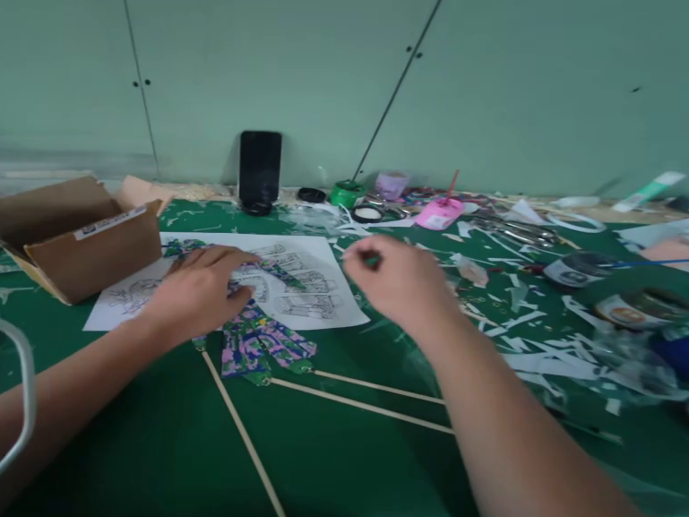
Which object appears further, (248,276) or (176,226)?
(176,226)

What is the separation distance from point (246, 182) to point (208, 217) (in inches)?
4.48

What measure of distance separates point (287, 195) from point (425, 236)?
25.8 centimetres

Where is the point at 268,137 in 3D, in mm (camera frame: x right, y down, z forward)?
(-129, -278, 499)

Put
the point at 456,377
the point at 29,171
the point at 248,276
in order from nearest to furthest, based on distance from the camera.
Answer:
the point at 456,377
the point at 248,276
the point at 29,171

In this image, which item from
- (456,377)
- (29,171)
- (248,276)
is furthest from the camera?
(29,171)

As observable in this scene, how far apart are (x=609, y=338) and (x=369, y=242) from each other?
0.333m

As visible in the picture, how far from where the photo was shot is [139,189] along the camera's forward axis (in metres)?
0.283

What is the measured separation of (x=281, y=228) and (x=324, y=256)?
9.8cm

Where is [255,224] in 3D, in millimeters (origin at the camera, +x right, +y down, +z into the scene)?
(-140, -74, 455)

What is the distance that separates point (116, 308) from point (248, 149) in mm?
406

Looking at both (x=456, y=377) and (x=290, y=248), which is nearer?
(x=456, y=377)

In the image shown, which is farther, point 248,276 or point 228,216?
point 228,216

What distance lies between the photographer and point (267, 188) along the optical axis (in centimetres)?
51.1

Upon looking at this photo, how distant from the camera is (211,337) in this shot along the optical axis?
0.857 feet

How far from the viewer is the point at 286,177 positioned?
59.2cm

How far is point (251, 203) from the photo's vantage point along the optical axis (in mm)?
496

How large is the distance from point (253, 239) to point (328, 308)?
17.7 centimetres

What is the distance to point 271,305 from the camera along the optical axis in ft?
1.057

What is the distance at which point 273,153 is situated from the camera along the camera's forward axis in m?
0.509

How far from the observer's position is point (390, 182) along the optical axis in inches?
25.08

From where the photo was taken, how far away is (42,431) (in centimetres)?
12.6

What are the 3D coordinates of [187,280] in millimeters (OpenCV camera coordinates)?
(-135, 25, 228)
